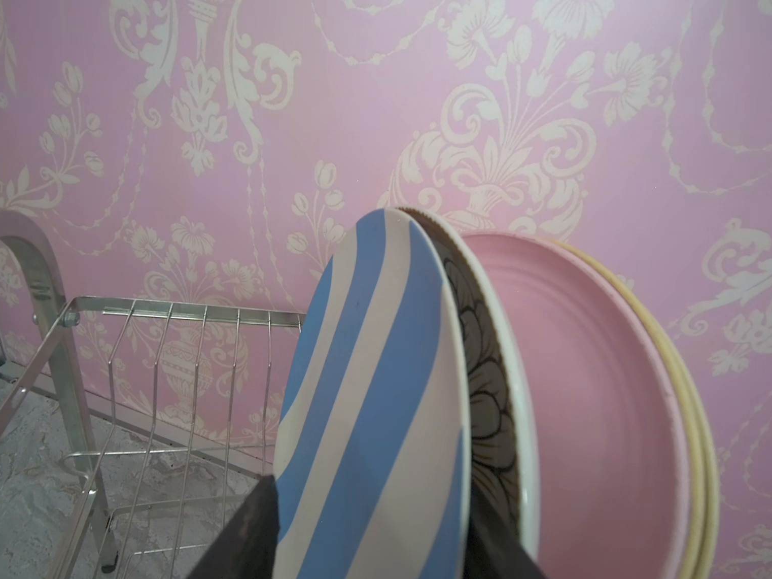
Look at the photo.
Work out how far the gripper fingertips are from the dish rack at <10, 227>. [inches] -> 7.6 inches.
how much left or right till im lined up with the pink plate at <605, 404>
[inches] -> 4.0 inches right.
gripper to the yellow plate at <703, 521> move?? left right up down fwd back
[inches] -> 4.4 inches right, 0.9 inches down, 0.2 inches forward.
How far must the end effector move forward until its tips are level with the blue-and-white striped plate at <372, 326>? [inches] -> 2.2 inches.
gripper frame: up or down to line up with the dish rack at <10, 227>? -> Up.
